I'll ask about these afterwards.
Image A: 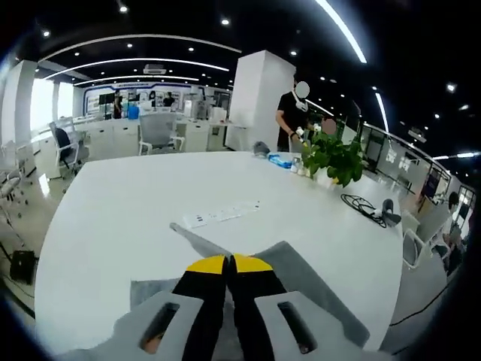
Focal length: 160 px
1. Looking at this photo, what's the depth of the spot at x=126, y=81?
roughly 4.03 m
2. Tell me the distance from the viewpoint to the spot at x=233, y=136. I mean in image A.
roughly 4.02 m
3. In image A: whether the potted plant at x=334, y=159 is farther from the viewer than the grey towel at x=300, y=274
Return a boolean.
true
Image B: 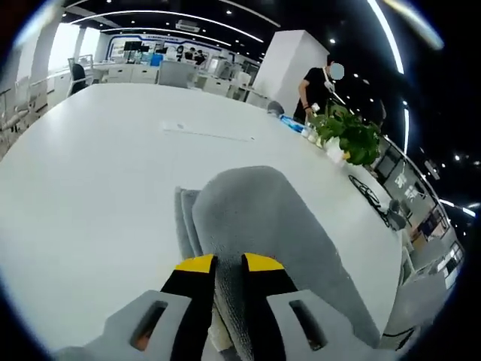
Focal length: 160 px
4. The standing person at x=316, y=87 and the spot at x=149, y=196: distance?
roughly 1.86 m
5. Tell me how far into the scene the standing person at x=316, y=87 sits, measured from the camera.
roughly 1.34 m
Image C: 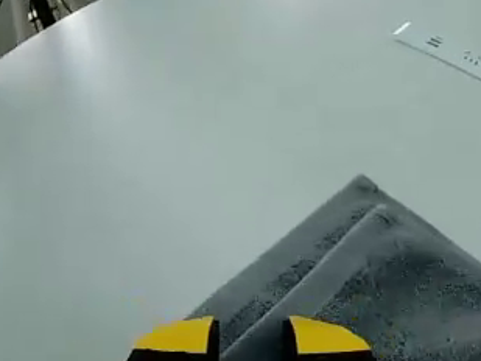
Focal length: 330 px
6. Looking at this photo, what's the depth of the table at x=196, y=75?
roughly 0.27 m
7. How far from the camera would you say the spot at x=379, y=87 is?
roughly 0.23 m
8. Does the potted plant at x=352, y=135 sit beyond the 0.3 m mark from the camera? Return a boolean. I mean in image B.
true
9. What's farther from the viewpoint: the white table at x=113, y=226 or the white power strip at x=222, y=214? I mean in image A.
the white power strip
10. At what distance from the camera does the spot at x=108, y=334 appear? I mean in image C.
roughly 0.14 m
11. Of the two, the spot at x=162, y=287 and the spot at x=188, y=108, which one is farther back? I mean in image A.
the spot at x=188, y=108
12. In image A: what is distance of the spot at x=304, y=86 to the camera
roughly 1.56 m
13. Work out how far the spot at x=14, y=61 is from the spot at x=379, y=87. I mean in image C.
roughly 0.47 m
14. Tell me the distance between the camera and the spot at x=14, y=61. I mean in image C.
roughly 0.37 m
